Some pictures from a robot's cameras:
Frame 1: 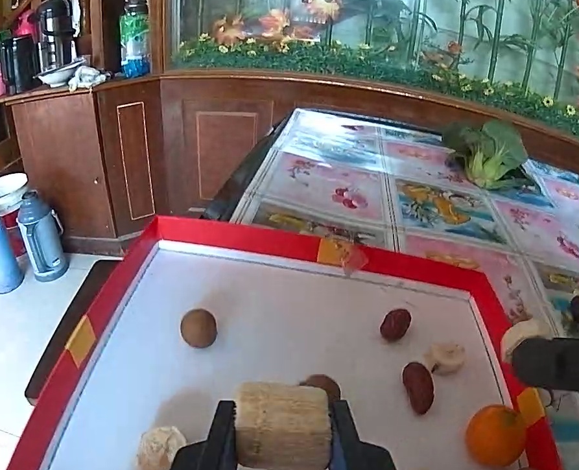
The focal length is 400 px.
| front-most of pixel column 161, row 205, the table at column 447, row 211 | table at column 447, row 211 |
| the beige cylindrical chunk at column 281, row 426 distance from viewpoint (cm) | 9.6 |
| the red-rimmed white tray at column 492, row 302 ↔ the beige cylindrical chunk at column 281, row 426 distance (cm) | 22.3 |
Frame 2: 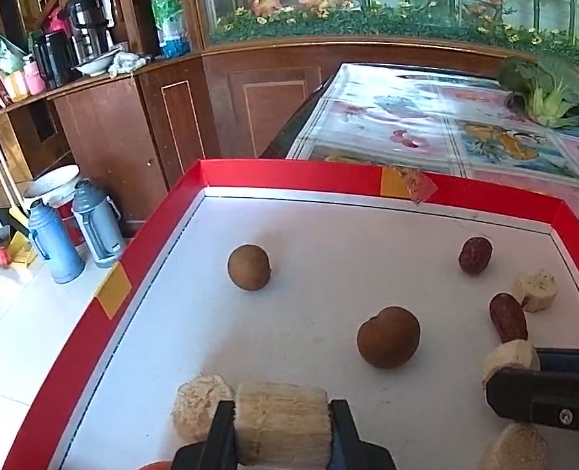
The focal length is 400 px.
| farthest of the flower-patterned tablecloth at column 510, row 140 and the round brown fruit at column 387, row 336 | flower-patterned tablecloth |
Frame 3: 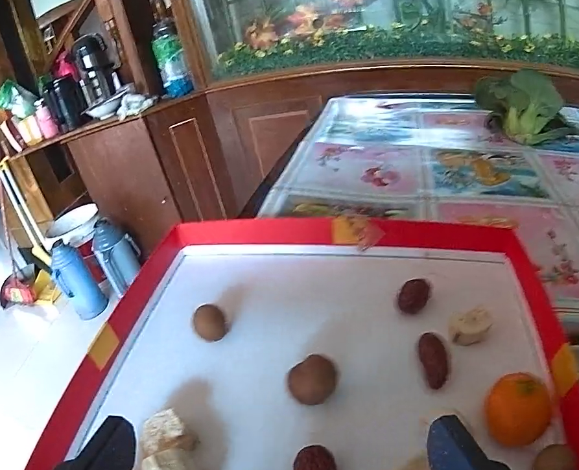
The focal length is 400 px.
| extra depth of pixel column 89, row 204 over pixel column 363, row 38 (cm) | 58.0 |
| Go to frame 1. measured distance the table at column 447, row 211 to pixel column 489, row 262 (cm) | 9.8 |
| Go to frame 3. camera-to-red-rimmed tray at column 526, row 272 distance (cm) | 22.6 |
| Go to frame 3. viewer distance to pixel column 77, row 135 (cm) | 138.3 |
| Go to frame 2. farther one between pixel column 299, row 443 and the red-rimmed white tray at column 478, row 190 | red-rimmed white tray at column 478, row 190 |
